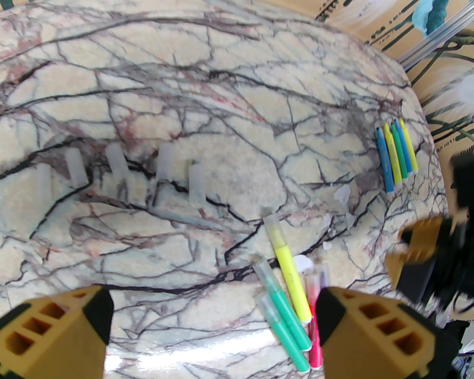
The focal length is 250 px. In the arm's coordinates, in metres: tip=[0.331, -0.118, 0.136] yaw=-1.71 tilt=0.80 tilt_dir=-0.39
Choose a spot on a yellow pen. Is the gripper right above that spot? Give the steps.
Yellow pen: at (270, 221)
Where the gripper would land: (167, 273)
Error right in the image ≈ 0.101 m
Error up in the image ≈ 0.049 m
Image right, in the arm's axes = (cos(yaw), sin(yaw)) = (cos(-1.71), sin(-1.71)) = (-0.139, -0.990)
Image up, in the arm's axes = (-sin(yaw), cos(yaw)) = (0.990, -0.139)
Move = error right × image right + error up × image up = 0.101 × (-0.139, -0.990) + 0.049 × (0.990, -0.139) = (0.034, -0.107) m
Target = tip + move = (0.331, -0.118) + (0.034, -0.107) = (0.365, -0.225) m
Length of the move = √(0.034² + (-0.107)²) = 0.112 m
Lined up (within 0.02 m)? 0.112 ≥ 0.02, so no
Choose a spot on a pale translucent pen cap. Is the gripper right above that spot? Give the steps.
Pale translucent pen cap: at (264, 302)
Where the gripper would land: (167, 273)
Error right in the image ≈ 0.093 m
Error up in the image ≈ -0.033 m
Image right, in the arm's axes = (cos(yaw), sin(yaw)) = (cos(-1.71), sin(-1.71)) = (-0.139, -0.990)
Image up, in the arm's axes = (-sin(yaw), cos(yaw)) = (0.990, -0.139)
Move = error right × image right + error up × image up = 0.093 × (-0.139, -0.990) + (-0.033) × (0.990, -0.139) = (-0.046, -0.087) m
Target = tip + move = (0.331, -0.118) + (-0.046, -0.087) = (0.285, -0.205) m
Length of the move = √((-0.046)² + (-0.087)²) = 0.098 m
Lined up (within 0.02 m)? 0.098 ≥ 0.02, so no
